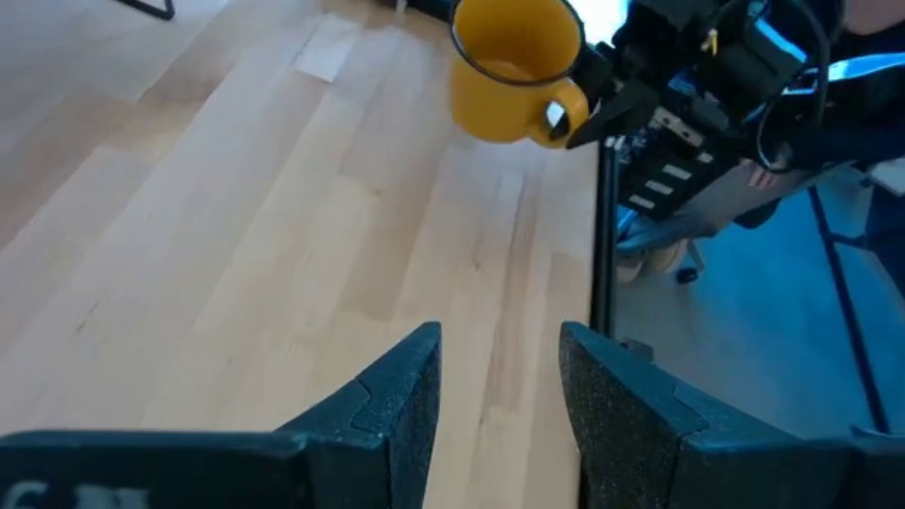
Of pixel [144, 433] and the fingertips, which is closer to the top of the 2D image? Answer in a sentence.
The fingertips are nearer the top of the 2D image than pixel [144, 433].
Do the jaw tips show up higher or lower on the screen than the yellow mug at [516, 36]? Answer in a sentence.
In the image, the jaw tips appear lower than the yellow mug at [516, 36].
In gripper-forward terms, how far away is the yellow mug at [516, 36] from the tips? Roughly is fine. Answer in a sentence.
I'd say 0.35 m.
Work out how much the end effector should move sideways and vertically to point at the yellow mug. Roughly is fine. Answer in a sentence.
Correction is 0.04 m right and 0.10 m up.
